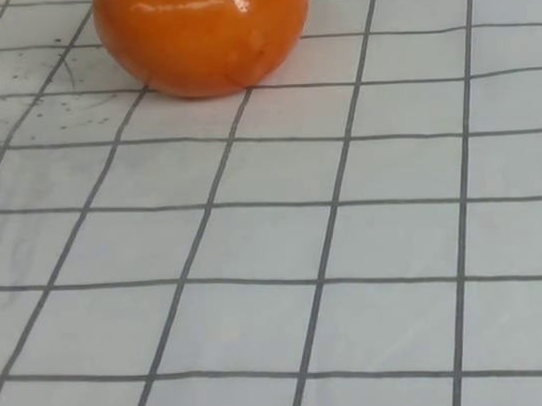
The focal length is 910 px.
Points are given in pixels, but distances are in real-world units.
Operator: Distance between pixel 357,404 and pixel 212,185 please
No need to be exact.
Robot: ~12 centimetres
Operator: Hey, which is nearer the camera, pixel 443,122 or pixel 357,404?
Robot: pixel 357,404
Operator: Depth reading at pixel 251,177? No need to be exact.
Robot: ~36 centimetres
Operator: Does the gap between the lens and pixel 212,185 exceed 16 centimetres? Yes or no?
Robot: yes
